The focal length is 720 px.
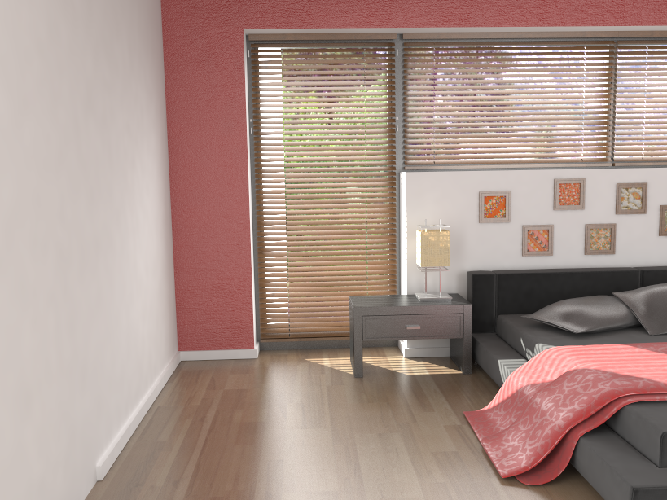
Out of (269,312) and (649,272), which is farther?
(269,312)

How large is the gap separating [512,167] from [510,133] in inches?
8.8

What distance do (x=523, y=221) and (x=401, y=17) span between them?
150 centimetres

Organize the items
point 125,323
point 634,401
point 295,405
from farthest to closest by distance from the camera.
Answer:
point 295,405 > point 125,323 > point 634,401

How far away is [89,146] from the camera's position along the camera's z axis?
9.55 feet

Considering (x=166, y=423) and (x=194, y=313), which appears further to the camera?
(x=194, y=313)

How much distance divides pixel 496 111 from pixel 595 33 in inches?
31.6

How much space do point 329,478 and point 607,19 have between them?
3.46 m

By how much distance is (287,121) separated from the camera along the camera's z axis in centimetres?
480

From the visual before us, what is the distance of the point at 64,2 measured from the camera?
2658mm

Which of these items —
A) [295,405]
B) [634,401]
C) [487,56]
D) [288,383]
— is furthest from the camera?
[487,56]

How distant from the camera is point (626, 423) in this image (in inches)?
105

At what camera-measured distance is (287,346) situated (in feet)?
16.3

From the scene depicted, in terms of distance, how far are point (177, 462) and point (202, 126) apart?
7.54 feet

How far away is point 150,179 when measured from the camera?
13.3 ft

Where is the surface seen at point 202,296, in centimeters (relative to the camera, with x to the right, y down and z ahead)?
(-85, 30, 470)

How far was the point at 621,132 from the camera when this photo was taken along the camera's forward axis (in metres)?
4.90

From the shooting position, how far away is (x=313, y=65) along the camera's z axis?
477 cm

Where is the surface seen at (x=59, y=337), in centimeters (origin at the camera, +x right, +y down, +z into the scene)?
(-94, 30, 248)

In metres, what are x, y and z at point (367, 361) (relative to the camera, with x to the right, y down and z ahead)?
(0.22, 0.72, 4.62)

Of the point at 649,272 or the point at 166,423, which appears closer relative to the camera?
the point at 166,423

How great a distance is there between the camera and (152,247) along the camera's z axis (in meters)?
4.04

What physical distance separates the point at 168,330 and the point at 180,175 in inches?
38.7
